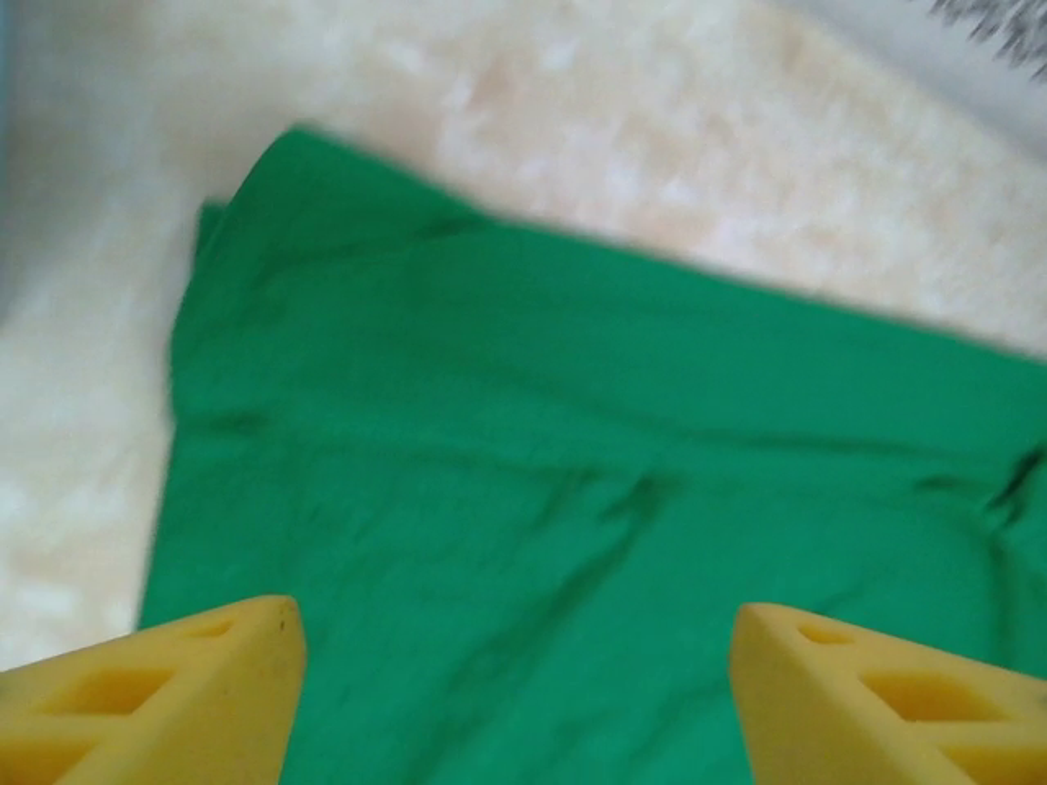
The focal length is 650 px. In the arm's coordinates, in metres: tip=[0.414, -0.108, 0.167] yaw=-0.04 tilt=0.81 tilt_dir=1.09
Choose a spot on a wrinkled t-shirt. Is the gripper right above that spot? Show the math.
Wrinkled t-shirt: at (573, 493)
Spot straight below the gripper: (343, 596)
Gap right in the image ≈ 0.086 m
Gap up in the image ≈ 0.040 m
Image right, in the arm's axes = (cos(yaw), sin(yaw)) = (cos(-0.04), sin(-0.04)) = (0.999, -0.040)
Image up, in the arm's axes = (-sin(yaw), cos(yaw)) = (0.040, 0.999)
Move = gap right * image right + gap up * image up = 0.086 * (0.999, -0.040) + 0.040 * (0.040, 0.999) = (0.088, 0.037) m
New position = tip + move = (0.414, -0.108) + (0.088, 0.037) = (0.502, -0.071) m
Distance to move = sqrt(0.088^2 + 0.037^2) = 0.095 m
Lined up (within 0.02 m)? 0.095 >= 0.02, so no
